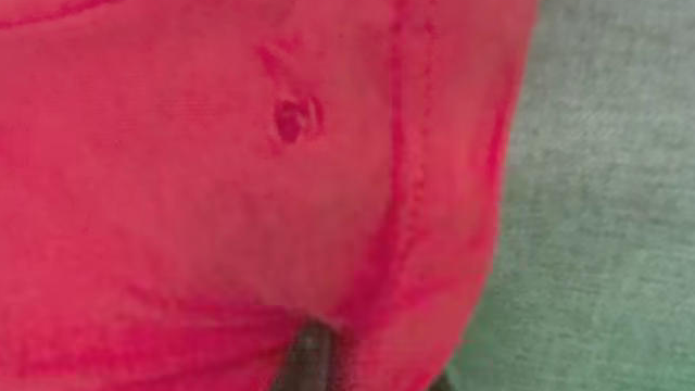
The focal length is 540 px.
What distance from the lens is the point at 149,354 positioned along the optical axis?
9.5 cm

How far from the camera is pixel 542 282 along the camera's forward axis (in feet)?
0.266

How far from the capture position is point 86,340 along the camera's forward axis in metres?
0.096

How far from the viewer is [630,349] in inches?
3.11

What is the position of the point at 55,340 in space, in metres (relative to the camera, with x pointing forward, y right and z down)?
(0.098, -0.054, 0.027)

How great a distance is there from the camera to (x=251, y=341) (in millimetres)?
92

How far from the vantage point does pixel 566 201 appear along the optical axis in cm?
8.1

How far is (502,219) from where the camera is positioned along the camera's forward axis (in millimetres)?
82

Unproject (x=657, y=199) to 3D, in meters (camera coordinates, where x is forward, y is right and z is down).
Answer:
(0.079, 0.046, 0.001)

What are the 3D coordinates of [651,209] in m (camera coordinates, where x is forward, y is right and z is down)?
(0.079, 0.045, 0.002)

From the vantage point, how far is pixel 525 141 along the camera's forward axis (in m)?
0.082

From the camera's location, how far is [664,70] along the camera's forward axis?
0.079 metres
